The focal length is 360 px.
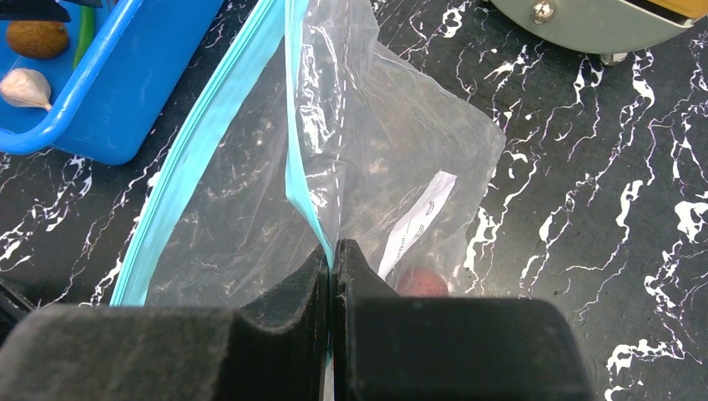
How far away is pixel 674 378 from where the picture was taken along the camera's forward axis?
11.91 inches

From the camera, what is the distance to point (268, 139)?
0.408 m

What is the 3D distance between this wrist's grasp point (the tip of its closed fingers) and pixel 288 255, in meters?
0.234

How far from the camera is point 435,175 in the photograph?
1.325ft

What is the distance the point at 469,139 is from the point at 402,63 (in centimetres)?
12.0

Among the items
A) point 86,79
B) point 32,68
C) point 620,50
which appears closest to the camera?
point 86,79

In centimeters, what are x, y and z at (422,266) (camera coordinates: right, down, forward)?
(7.0, 6.3, 36.9)

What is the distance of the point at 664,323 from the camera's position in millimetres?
314

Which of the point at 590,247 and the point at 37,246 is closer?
the point at 590,247

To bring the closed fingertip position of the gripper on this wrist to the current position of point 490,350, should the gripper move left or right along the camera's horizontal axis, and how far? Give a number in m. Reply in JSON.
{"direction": "right", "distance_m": 0.020}

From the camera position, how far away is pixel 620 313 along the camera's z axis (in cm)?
32.1

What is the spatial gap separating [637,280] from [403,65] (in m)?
0.319

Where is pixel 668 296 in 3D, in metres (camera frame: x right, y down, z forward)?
(0.281, 0.082, 0.320)

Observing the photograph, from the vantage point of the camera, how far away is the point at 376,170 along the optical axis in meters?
0.419

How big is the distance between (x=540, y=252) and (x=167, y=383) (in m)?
0.370

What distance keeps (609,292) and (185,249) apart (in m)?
0.416

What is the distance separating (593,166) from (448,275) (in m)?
0.182

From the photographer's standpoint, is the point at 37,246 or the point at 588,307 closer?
the point at 588,307

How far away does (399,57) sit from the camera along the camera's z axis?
1.383 feet

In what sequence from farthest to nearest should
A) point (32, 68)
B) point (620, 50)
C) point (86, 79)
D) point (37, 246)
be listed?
1. point (32, 68)
2. point (37, 246)
3. point (620, 50)
4. point (86, 79)

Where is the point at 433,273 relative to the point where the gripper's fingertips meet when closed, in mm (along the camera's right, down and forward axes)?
(87, 52, 212)

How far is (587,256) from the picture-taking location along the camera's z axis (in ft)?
1.106

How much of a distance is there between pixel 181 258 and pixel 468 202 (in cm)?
30.6

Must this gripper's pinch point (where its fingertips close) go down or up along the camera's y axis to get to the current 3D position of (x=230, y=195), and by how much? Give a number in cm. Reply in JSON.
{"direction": "up", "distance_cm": 2.7}

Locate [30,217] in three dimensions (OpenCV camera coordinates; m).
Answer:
(-0.384, 0.016, 0.424)

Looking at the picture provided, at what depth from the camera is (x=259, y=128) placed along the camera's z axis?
0.412 meters
